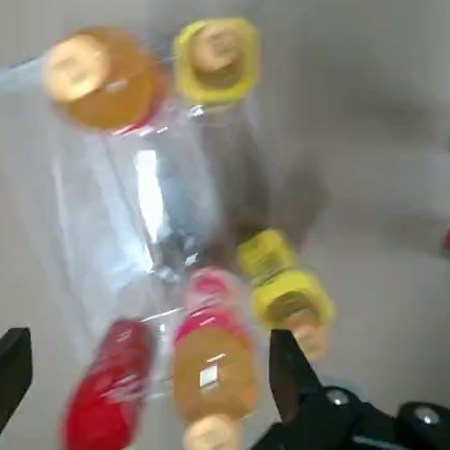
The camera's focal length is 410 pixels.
To aim at the orange-filled bottle near [213, 389], where should the TCP go, across and up or down? right: 32 mm and down: 86 mm
Determine if the end effector, advanced 80 mm along its pointing direction, would still be short of the orange-filled bottle near [213, 389]. yes
